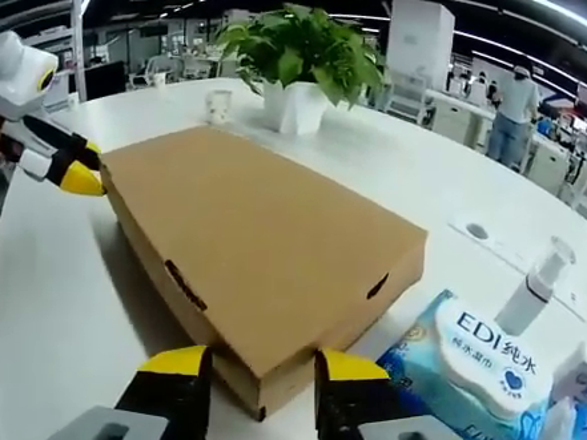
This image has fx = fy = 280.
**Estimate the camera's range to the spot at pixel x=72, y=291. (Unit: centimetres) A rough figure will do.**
That's 20 centimetres.

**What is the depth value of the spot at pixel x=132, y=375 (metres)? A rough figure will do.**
Estimated at 0.16 metres.

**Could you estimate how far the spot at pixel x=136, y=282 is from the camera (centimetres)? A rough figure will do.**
About 23 centimetres.

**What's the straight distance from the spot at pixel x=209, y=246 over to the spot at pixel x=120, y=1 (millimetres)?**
About 6918 millimetres apart.

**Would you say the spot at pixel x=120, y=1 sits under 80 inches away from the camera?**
nope

